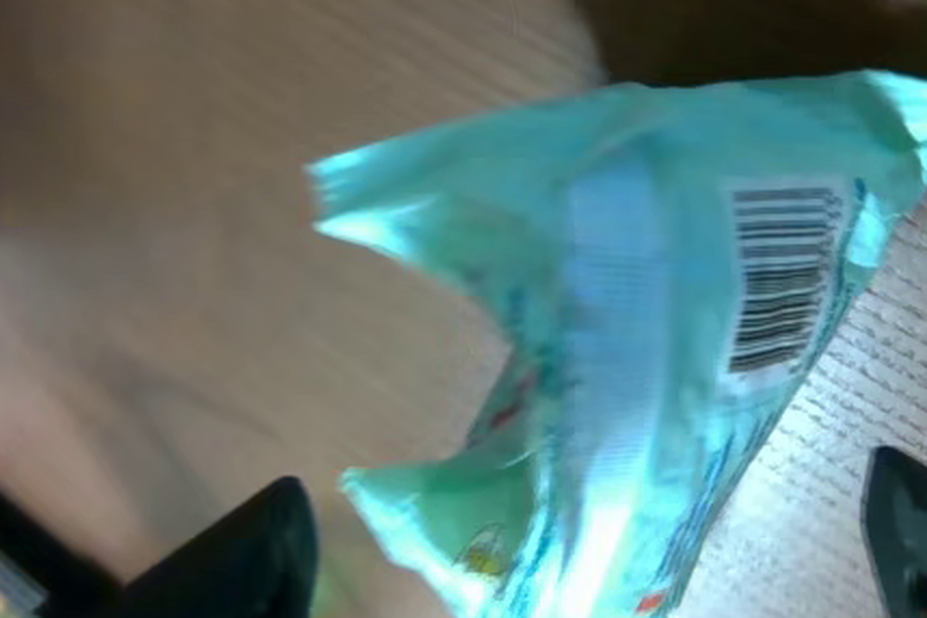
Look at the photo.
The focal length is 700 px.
If this photo were rotated a quarter turn anticlockwise, which part would the barcode near x=787, y=217 end up in, top or bottom? -> Top
Suppose the image is cut in two down the middle and only the right piece is saved. Is the packet near x=657, y=223 in the saved piece? -> Yes
If we cropped this photo down to only its right half, would the packet near x=657, y=223 still be in it? -> Yes
